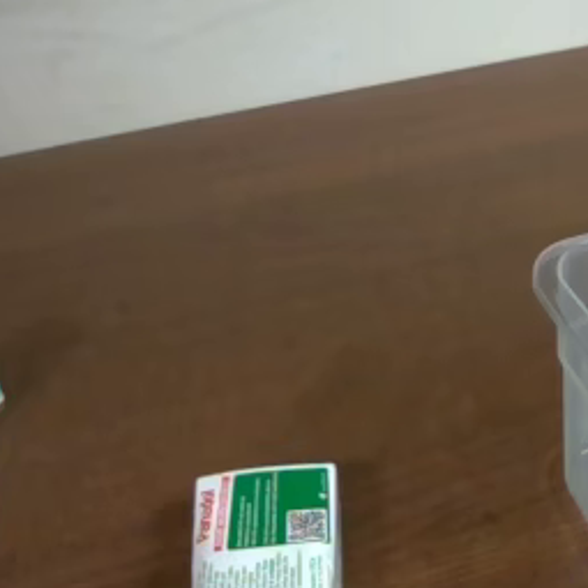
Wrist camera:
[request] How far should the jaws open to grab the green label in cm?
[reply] 3.3
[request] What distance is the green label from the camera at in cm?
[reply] 26.0
